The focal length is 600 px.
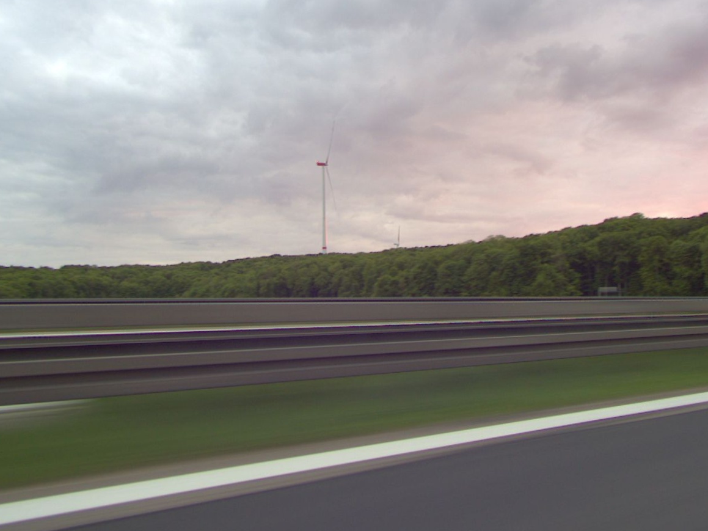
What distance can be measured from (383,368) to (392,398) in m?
0.48

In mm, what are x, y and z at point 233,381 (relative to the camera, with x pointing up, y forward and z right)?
(-995, 5308, -1078)

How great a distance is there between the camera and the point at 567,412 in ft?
21.6

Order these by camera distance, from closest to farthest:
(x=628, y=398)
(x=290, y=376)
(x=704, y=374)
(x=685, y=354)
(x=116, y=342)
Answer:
(x=290, y=376)
(x=116, y=342)
(x=628, y=398)
(x=704, y=374)
(x=685, y=354)

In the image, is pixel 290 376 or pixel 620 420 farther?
pixel 620 420

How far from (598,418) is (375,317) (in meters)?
2.60

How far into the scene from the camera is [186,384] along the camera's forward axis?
16.6 ft

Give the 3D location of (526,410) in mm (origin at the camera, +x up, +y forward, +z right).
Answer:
(-1521, 6605, 1886)

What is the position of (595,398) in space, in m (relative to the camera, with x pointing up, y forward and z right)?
(-1.54, 7.29, 2.90)

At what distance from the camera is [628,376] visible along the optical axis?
8511mm

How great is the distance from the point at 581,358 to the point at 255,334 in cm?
514

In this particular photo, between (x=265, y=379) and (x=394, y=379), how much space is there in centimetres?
242

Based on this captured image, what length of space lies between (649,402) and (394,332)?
3.48 meters

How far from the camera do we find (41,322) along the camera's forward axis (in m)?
4.68

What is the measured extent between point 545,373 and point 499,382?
1073 mm

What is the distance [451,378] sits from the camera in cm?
738

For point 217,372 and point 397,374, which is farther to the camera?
point 397,374

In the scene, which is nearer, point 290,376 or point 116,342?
point 290,376

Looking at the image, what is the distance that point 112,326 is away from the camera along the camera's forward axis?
16.1ft

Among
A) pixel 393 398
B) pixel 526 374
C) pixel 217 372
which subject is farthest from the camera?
pixel 526 374

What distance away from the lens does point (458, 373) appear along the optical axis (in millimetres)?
7591

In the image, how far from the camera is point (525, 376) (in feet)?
27.3

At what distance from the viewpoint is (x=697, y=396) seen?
774 centimetres
